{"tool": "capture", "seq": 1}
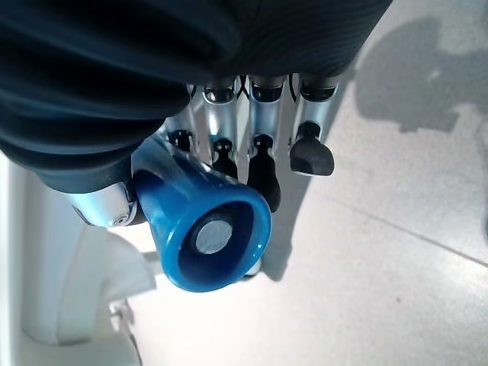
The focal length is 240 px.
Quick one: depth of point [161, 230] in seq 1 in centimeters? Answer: 7.7
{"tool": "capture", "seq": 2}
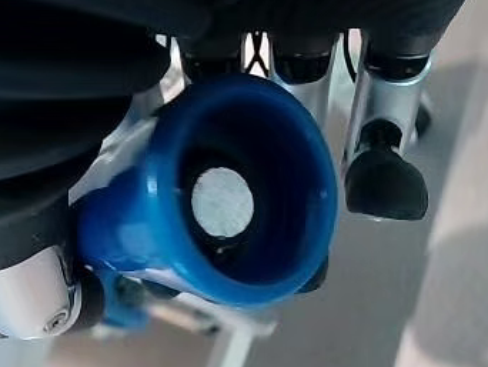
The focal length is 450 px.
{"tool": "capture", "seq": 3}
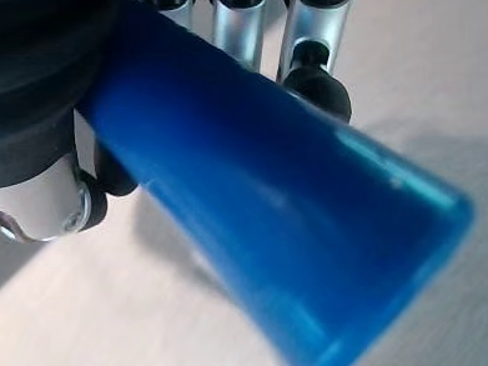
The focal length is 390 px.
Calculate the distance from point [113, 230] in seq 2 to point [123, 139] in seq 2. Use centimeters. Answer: 2.6
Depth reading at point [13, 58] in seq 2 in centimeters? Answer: 5.7
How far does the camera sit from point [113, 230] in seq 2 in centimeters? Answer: 8.9
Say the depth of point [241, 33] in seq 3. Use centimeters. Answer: 14.3
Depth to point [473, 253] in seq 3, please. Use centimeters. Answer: 37.2
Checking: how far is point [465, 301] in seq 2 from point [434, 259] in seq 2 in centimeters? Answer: 6.9
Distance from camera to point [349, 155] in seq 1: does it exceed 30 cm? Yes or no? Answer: Yes.
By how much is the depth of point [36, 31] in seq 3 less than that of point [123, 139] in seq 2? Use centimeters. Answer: 4.8
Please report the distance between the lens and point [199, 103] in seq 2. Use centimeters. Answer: 8.9
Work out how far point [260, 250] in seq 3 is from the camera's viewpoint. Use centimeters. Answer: 7.3
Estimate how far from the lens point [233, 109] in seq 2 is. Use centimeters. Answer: 9.2
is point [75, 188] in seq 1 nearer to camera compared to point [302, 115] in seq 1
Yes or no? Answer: Yes.
